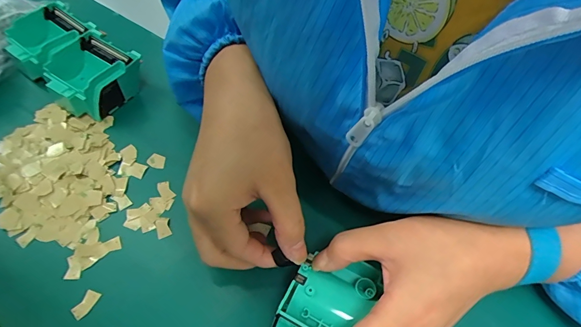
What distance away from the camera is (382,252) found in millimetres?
223

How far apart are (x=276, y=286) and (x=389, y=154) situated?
144 millimetres

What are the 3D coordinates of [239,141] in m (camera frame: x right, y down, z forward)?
(-0.033, -0.014, 0.220)

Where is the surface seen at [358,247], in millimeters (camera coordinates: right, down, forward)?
(45, 55, 228)

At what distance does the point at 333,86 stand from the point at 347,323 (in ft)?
0.511

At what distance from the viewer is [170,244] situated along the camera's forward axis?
294 mm

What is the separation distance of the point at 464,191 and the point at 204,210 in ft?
0.504

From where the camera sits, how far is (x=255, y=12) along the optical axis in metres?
0.215

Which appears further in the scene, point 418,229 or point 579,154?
point 418,229

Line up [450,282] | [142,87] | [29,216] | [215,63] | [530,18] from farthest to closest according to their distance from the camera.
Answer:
[142,87] > [29,216] > [215,63] > [450,282] > [530,18]

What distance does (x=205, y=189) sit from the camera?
0.215 m

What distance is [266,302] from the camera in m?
0.276

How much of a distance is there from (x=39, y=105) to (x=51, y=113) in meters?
0.035

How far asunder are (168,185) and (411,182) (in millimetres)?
214

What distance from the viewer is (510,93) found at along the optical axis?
0.170 meters

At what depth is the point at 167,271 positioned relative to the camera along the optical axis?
0.285m

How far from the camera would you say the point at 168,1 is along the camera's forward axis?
372 mm

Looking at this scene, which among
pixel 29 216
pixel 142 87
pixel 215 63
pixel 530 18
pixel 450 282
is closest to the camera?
pixel 530 18

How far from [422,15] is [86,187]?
0.293m

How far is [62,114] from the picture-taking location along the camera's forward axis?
13.62 inches

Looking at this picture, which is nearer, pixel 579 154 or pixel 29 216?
pixel 579 154

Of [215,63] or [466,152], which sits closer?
[466,152]

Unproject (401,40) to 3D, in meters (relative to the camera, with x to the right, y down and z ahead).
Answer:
(0.059, -0.066, 0.186)
